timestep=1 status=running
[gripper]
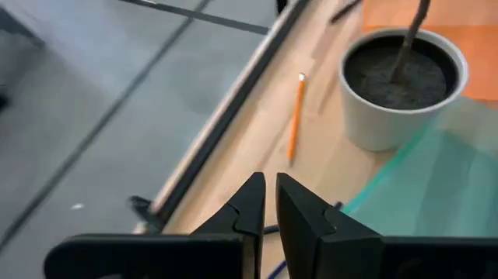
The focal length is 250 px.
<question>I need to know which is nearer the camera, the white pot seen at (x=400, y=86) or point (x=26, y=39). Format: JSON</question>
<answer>{"answer": "white pot seen at (x=400, y=86)"}</answer>
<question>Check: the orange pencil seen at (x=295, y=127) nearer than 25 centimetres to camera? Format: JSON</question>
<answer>{"answer": false}</answer>
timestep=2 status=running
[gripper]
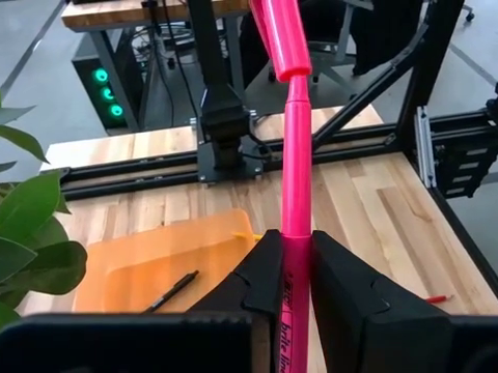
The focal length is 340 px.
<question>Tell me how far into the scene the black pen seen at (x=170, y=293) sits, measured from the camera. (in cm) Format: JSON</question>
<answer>{"answer_cm": 51.0}</answer>
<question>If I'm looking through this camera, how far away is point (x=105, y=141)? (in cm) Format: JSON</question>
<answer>{"answer_cm": 77.7}</answer>
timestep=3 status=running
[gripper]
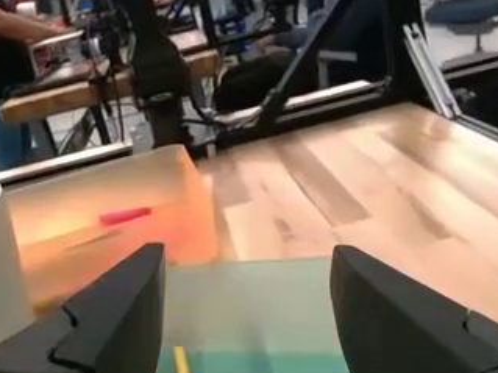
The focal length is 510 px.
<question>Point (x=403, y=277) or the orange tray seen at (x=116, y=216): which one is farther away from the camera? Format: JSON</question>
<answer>{"answer": "orange tray seen at (x=116, y=216)"}</answer>
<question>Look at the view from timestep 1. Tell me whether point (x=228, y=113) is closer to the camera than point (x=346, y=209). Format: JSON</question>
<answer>{"answer": false}</answer>
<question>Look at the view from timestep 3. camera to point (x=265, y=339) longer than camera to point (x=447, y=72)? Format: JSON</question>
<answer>{"answer": false}</answer>
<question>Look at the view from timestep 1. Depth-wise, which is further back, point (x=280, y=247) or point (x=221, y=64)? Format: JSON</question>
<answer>{"answer": "point (x=221, y=64)"}</answer>
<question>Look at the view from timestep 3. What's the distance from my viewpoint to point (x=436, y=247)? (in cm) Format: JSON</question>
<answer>{"answer_cm": 41.9}</answer>
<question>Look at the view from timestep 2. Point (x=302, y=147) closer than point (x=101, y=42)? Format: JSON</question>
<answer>{"answer": true}</answer>
